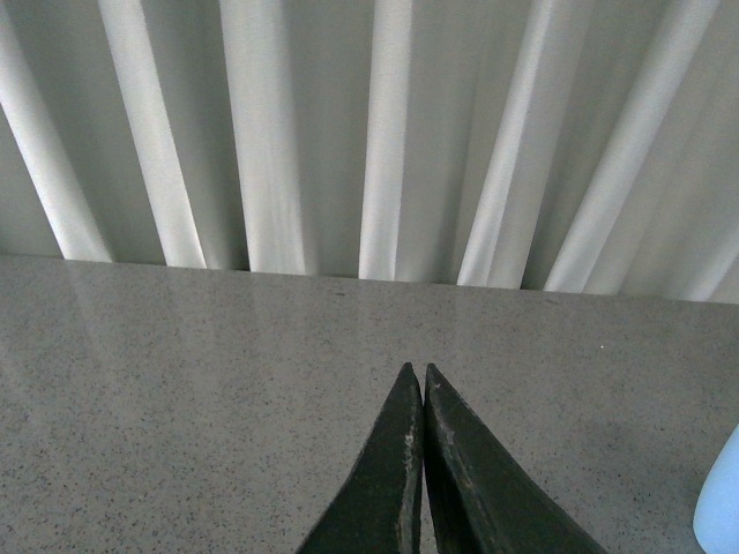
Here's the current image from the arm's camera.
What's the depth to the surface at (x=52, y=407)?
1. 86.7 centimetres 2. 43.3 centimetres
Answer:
2
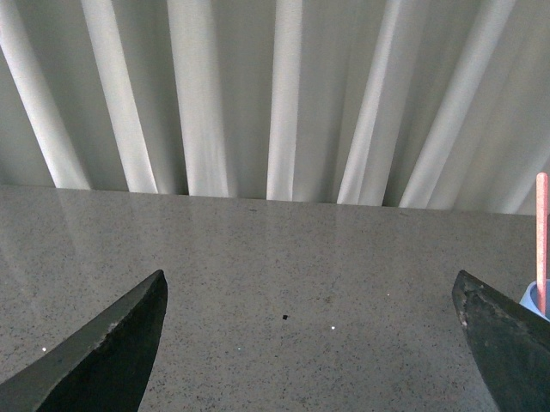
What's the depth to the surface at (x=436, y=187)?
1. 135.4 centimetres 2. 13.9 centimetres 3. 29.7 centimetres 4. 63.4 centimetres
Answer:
4
